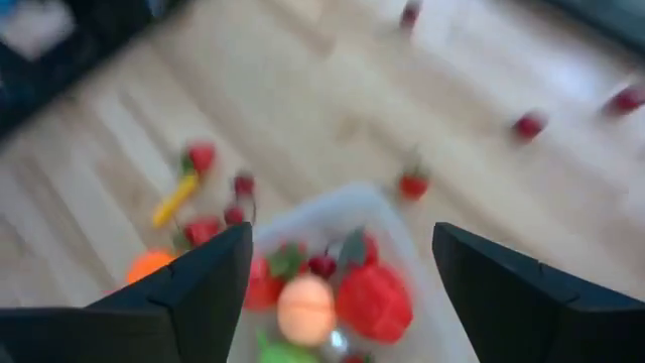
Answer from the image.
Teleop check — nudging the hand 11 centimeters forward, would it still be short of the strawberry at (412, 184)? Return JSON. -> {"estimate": true}
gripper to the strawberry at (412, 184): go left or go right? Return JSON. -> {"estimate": "right"}
